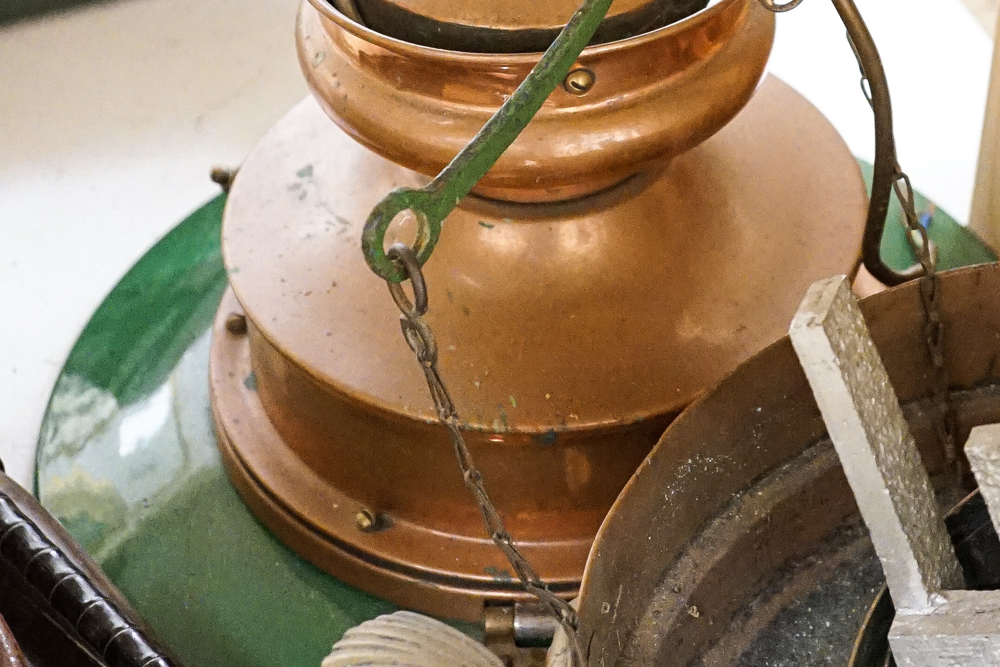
Query: For this image, determine the depth of the copper bowl seen at [473, 86]. I need it in mm. A rough figure will do. Tell me briefly.
Result: In camera coordinates, the copper bowl seen at [473, 86] has a depth of 959 mm.
Query: For this image, determine the depth of point [70, 180]. I need it in mm. A rough figure will do. Tell me briefly.
Result: In camera coordinates, point [70, 180] has a depth of 1282 mm.
Query: For this image, determine the depth of point [53, 568]. I need it in mm. A rough figure will do. Tell me briefly.
Result: In camera coordinates, point [53, 568] has a depth of 1024 mm.
Query: For this image, determine the depth of point [676, 199]. I need it in mm. A rough figure will do. Tell me briefly.
Result: In camera coordinates, point [676, 199] has a depth of 1054 mm.
Query: For this image, determine the depth of point [577, 338]. I need it in mm. A rough figure will do. Tell me briefly.
Result: In camera coordinates, point [577, 338] has a depth of 1013 mm.
Query: how far away is point [676, 199] from the copper bowl seen at [473, 86]
I need it in mm. A rough figure will do. Tell me briefly.
Result: The distance from the copper bowl seen at [473, 86] to point [676, 199] is 127 mm.
Query: How much distance lies between point [70, 180] and point [577, 338], point to point, in mm? A rough figure will do. Tell me briefly.
Result: Measured point to point, point [70, 180] and point [577, 338] are 357 mm apart.
